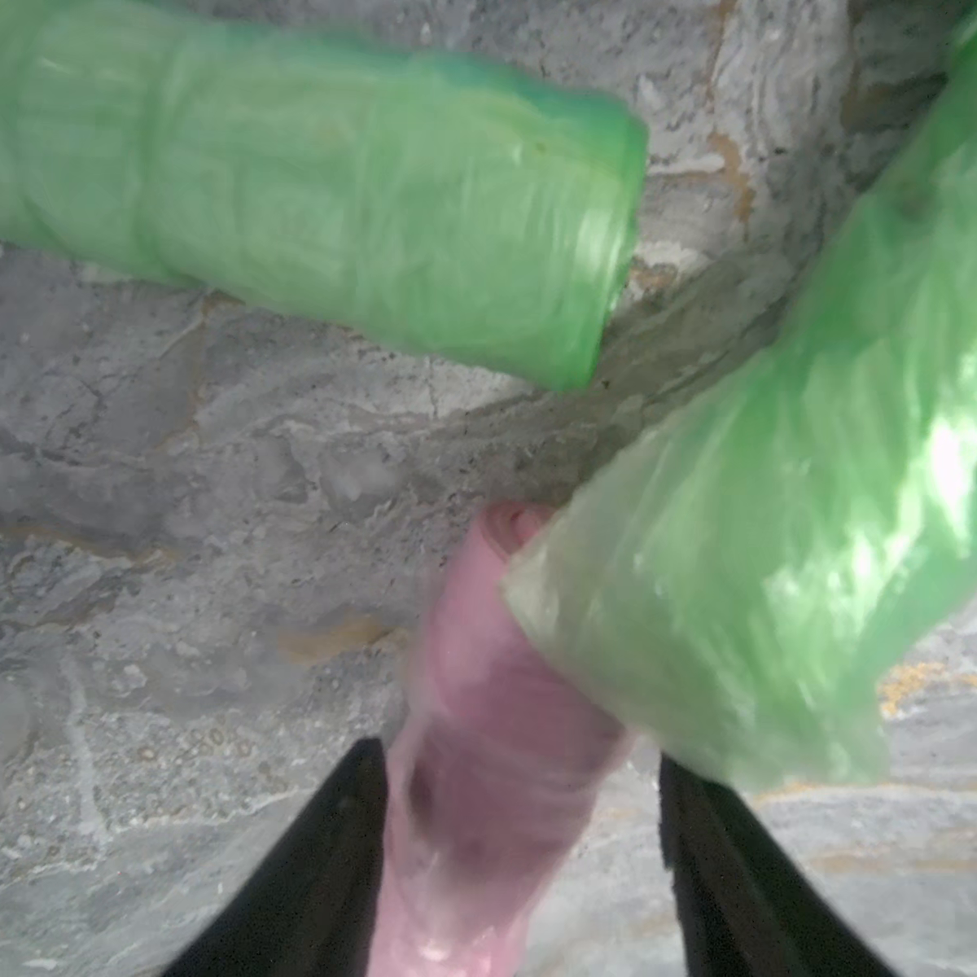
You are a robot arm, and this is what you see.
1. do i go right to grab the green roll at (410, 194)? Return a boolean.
False
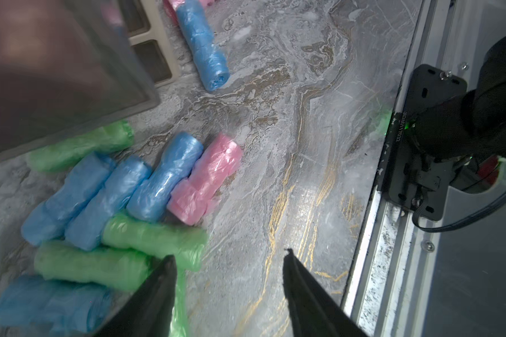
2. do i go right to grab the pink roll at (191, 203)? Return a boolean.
False
